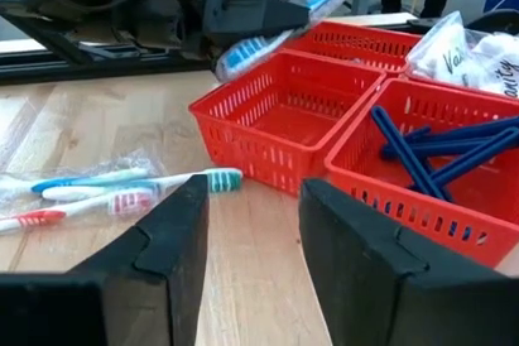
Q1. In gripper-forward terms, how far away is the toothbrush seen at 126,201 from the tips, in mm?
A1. About 171 mm

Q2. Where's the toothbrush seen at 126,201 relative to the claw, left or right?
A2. Left

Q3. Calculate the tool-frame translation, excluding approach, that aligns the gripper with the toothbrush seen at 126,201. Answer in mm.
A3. 75 mm left, 110 mm down

